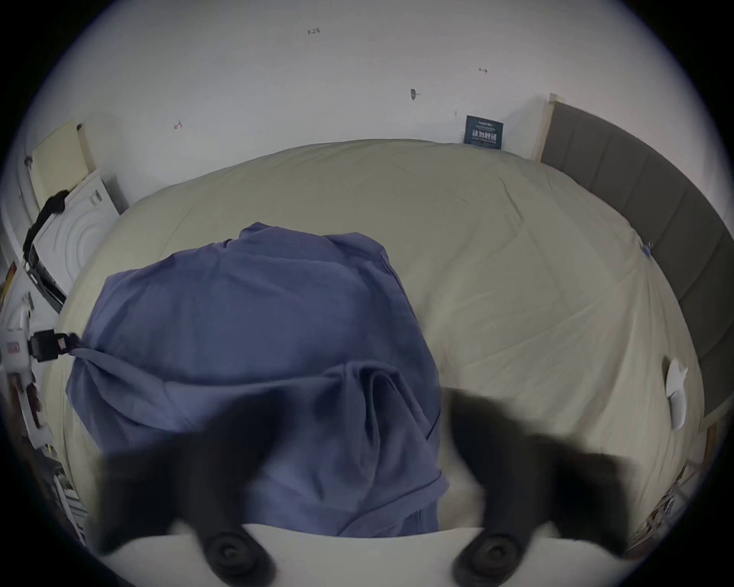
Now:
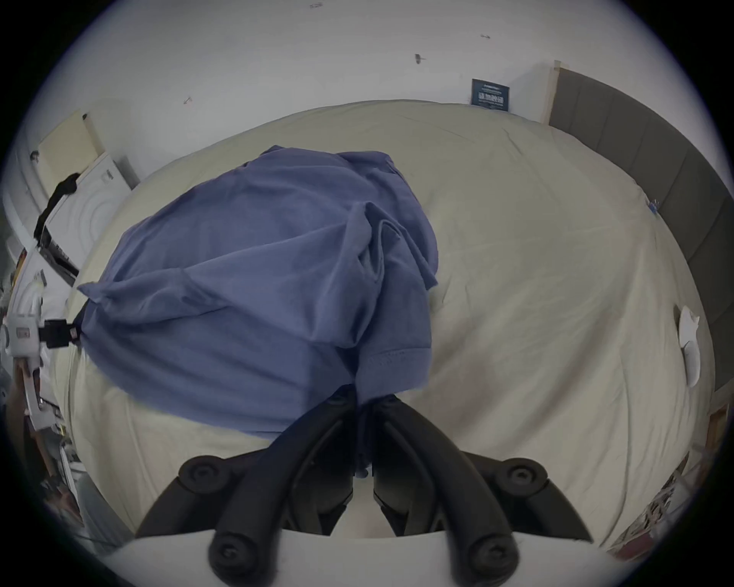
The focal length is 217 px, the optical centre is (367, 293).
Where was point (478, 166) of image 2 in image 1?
[477, 242]
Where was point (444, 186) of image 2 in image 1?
[443, 278]
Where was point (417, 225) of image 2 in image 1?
[415, 346]
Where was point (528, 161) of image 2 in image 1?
[527, 224]
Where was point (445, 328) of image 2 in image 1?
[437, 455]
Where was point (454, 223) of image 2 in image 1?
[453, 334]
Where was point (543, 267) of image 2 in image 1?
[537, 373]
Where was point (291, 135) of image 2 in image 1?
[279, 183]
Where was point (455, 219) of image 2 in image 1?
[454, 327]
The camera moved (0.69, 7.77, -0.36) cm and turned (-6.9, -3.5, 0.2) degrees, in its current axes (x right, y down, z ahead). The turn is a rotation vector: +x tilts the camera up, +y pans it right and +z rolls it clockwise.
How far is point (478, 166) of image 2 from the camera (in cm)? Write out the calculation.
In image 1: (477, 242)
Lens distortion: too large to triangulate
Depth: about 23.9 cm
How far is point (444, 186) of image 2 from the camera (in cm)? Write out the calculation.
In image 1: (443, 278)
Lens distortion: too large to triangulate
Depth: about 21.4 cm
